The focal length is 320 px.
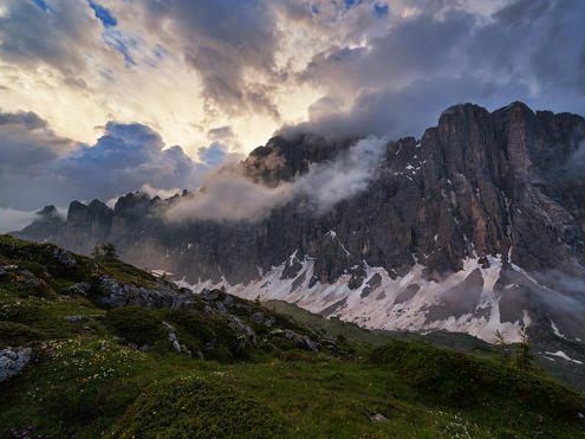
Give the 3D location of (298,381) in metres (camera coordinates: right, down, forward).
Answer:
(0.54, 12.99, 25.62)

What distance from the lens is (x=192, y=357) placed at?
101 feet

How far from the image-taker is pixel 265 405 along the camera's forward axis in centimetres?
1778

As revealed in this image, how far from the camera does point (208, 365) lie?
28315 millimetres

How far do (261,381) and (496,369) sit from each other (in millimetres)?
19937

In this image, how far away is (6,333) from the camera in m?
22.5

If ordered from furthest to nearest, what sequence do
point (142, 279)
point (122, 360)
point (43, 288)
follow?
point (142, 279)
point (43, 288)
point (122, 360)

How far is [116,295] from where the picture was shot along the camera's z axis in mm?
46827

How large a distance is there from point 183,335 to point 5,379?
54.1 ft

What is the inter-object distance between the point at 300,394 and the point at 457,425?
1019cm

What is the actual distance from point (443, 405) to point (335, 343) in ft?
160

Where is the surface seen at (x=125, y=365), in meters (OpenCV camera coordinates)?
(-11.00, 9.69, 21.84)

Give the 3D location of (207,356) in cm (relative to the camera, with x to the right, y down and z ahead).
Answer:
(-876, 1432, 3380)

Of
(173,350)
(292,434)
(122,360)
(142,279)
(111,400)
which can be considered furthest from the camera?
(142,279)

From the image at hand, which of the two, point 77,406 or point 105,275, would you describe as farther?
point 105,275

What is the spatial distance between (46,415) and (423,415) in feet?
72.0

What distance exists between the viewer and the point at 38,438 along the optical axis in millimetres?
16063

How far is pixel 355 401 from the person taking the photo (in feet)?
70.5

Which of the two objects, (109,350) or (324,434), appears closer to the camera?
(324,434)

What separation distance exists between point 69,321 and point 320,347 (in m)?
42.0

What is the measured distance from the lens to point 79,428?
16.8m

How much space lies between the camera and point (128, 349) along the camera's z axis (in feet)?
83.5

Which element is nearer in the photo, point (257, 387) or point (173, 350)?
point (257, 387)
